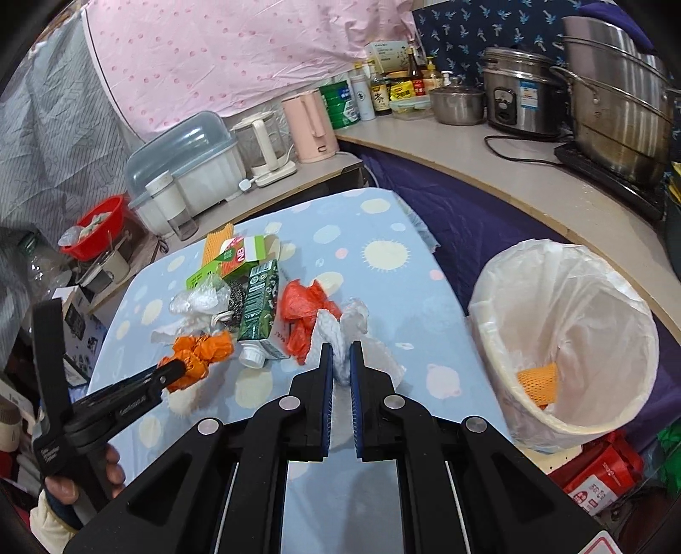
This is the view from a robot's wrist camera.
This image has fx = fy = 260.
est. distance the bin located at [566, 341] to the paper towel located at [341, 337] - 416 mm
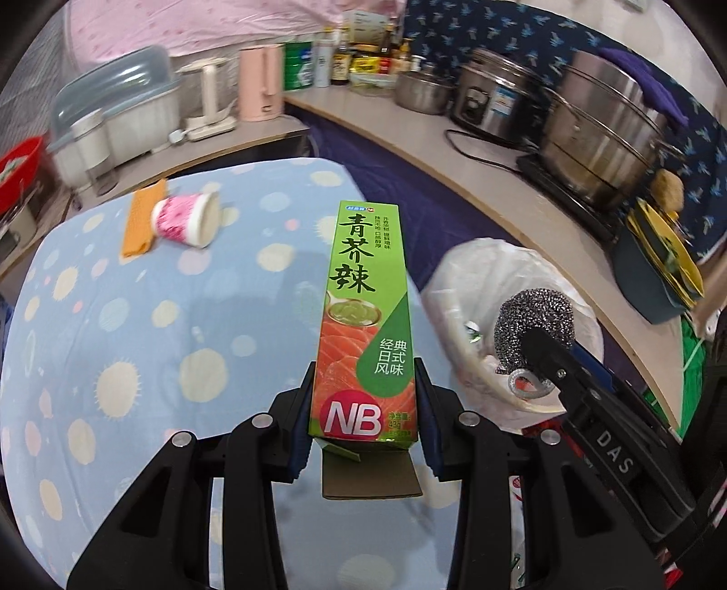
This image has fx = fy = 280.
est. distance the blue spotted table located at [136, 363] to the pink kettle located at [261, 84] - 749 mm
